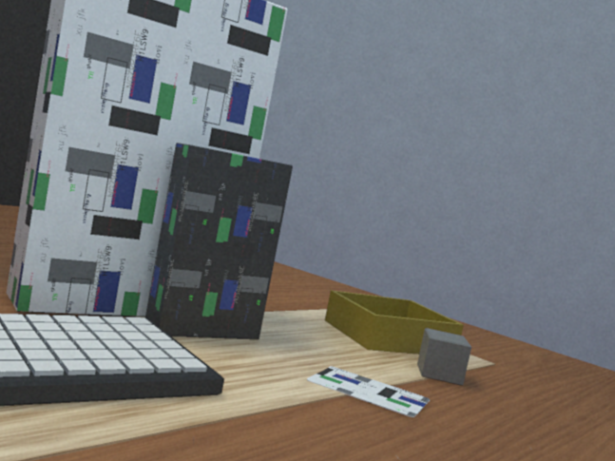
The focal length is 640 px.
The block at (444, 356) — depth (meters)?
0.563 meters
What is the depth value of the card at (370, 391) (meters)?
0.495 meters
dist the spot at (186, 184) to the box at (217, 243) (meters)?
0.058 meters
Find the depth of the tray at (385, 327). (Unit: meters)
0.625 meters
How far is the box at (217, 243) from where the picture was taken (meters)?
0.538 meters
Give me the direct distance from the tray at (385, 327) to the card at (370, 391). (Unit: meters)
0.137 meters
If you measured straight from the block at (444, 356) to the spot at (185, 253) with a ruler, what would you get (meters)?
0.242 meters
